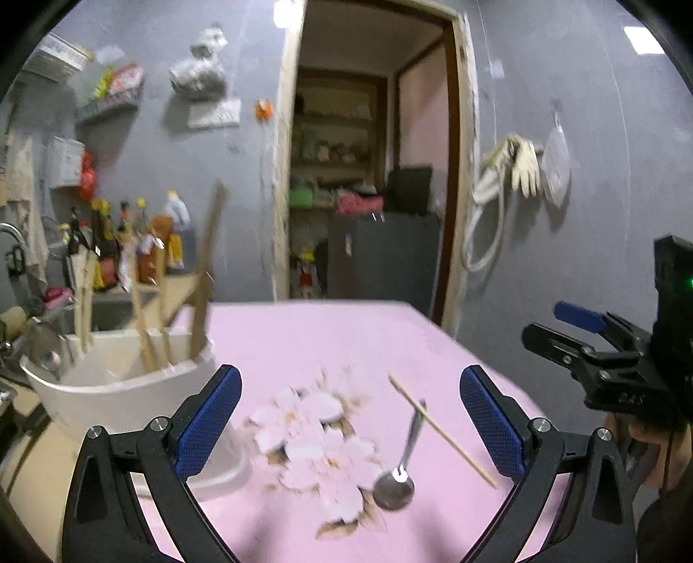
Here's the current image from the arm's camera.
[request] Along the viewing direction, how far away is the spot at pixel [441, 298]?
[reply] about 115.3 centimeters
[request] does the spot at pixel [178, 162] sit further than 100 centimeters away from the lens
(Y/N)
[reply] N
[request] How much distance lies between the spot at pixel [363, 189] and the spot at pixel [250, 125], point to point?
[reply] about 141.5 centimeters
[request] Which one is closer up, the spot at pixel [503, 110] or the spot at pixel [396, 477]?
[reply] the spot at pixel [396, 477]
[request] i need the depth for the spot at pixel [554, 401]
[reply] about 65.1 centimeters
